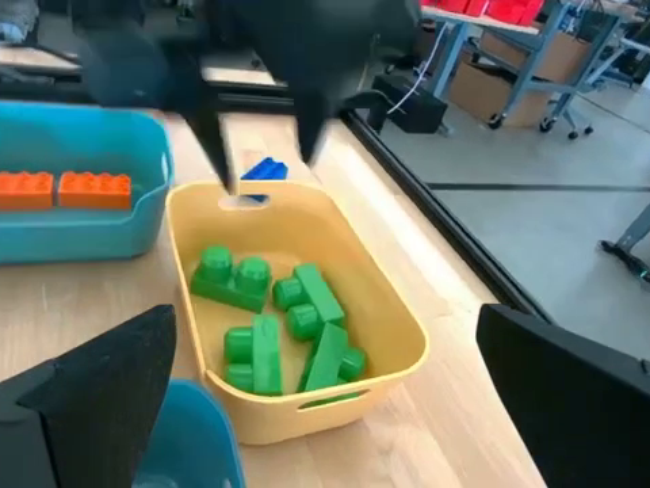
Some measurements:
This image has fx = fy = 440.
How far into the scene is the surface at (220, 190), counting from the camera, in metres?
0.362 m
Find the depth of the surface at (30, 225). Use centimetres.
29.5 cm
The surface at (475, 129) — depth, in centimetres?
344.3 cm
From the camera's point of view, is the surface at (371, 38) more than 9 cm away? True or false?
True
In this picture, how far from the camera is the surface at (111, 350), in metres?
0.074 m
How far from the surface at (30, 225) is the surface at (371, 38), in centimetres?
27.0 cm
